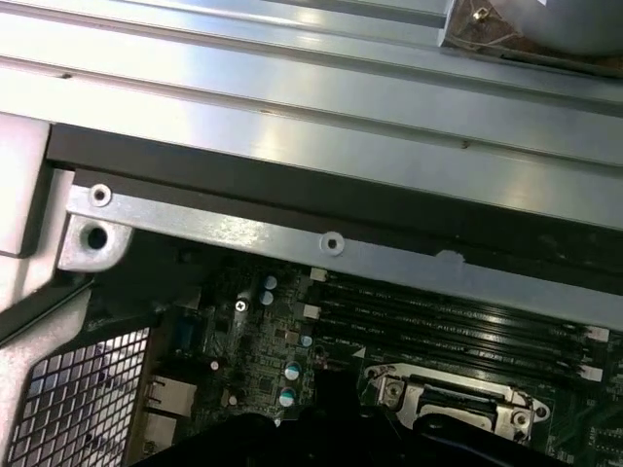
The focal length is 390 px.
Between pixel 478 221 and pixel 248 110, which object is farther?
pixel 248 110

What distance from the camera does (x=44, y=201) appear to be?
3.24 inches

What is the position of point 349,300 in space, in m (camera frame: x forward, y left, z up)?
(0.221, -0.023, -0.035)

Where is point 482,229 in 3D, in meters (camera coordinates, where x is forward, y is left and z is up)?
(0.074, -0.033, 0.002)

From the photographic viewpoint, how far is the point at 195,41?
26.6 cm

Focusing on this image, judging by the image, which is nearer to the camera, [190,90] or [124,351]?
[124,351]

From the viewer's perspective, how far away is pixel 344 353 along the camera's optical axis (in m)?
0.221

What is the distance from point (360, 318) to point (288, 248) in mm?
153

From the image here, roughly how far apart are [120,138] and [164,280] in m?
0.074

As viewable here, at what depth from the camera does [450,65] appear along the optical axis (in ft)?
0.829

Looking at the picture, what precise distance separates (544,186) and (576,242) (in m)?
0.199

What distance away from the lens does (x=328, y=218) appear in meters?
0.077

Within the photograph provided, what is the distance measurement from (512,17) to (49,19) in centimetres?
31.5

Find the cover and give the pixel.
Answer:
(458, 410)

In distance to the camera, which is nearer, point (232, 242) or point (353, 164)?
point (232, 242)

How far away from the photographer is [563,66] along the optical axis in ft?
0.800

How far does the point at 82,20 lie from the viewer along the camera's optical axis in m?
0.272

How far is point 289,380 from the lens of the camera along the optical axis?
221 mm
